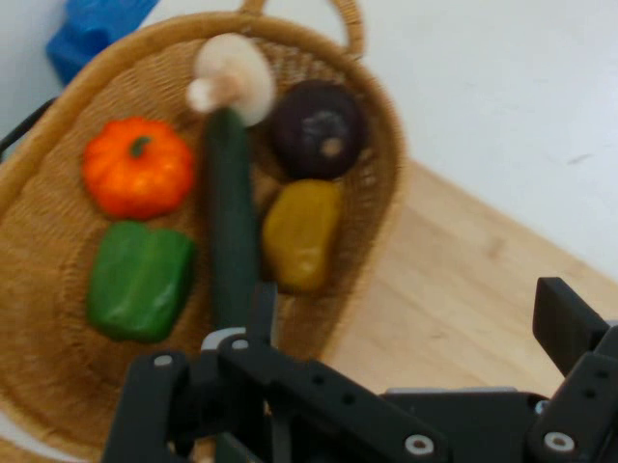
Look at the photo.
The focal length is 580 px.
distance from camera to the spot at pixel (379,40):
0.602 m.
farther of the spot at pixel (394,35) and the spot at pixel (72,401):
The spot at pixel (394,35).
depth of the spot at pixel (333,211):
0.439 m.
